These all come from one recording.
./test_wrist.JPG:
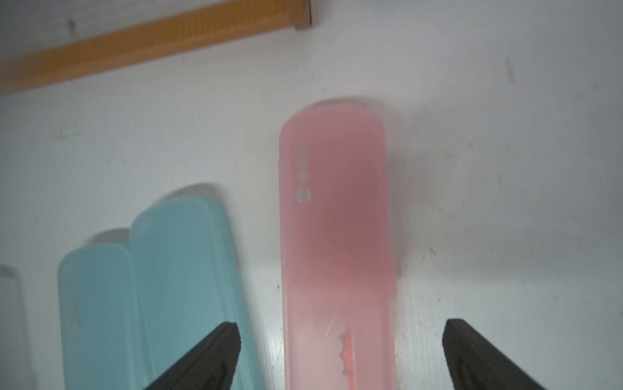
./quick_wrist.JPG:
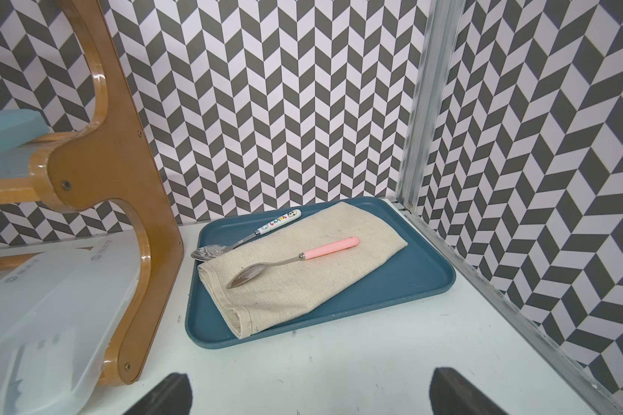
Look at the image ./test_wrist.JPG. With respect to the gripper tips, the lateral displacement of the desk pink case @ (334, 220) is 0.6 centimetres right.
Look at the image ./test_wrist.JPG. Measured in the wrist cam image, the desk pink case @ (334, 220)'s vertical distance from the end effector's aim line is 0.8 centimetres up.
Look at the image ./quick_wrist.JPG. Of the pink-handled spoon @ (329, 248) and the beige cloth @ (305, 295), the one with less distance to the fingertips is the beige cloth.
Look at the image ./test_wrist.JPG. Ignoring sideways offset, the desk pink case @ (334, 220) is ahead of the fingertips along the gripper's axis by 7.0 centimetres.
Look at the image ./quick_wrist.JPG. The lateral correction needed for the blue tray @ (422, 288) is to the right.
